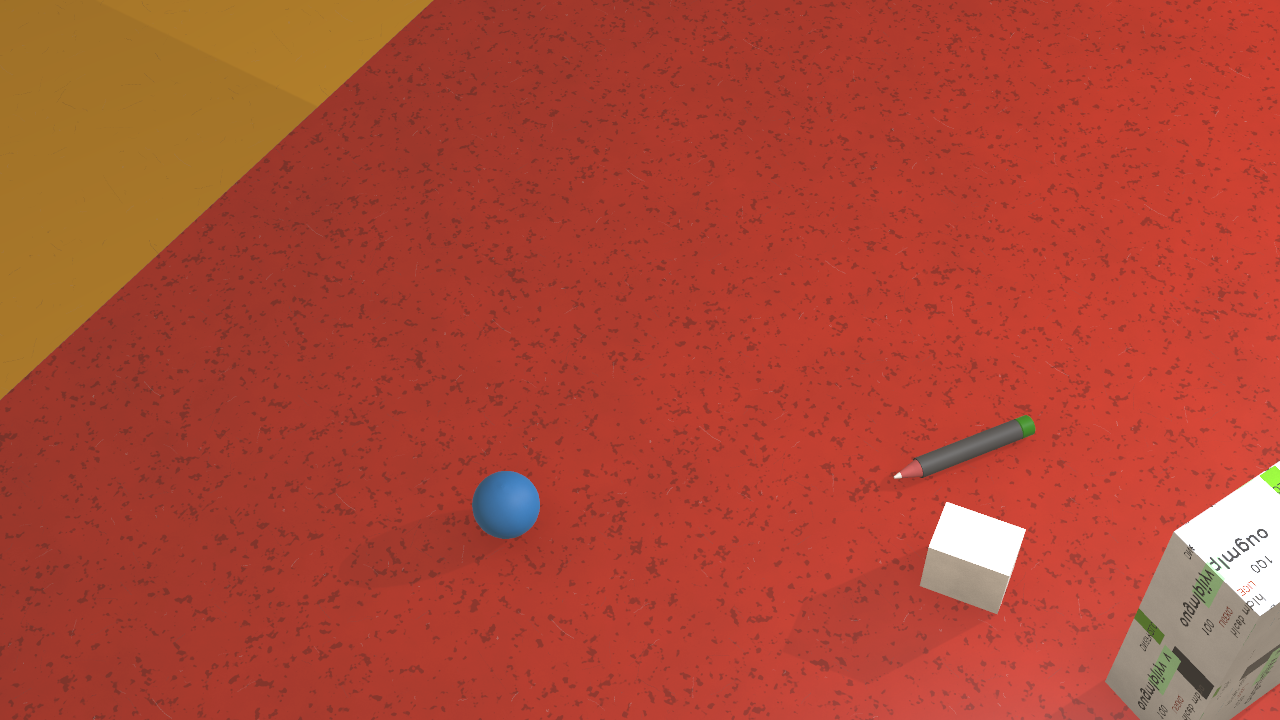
If you stretched a string from the ball at pixel [506, 504] straight to the block at pixel [971, 557], how long would it be, in meters? Roughly is fine. 0.28 m.
How far from the camera would you say the block at pixel [971, 557] is, in meters? Roughly is fine. 0.96 m.
Could you tell me how far apart the point at [1153, 612] and the point at [1001, 446] really are, in meters? Roughly is fine. 0.20 m.
What is the depth value of the marker at pixel [969, 448], in meters? Roughly is fine. 1.04 m.
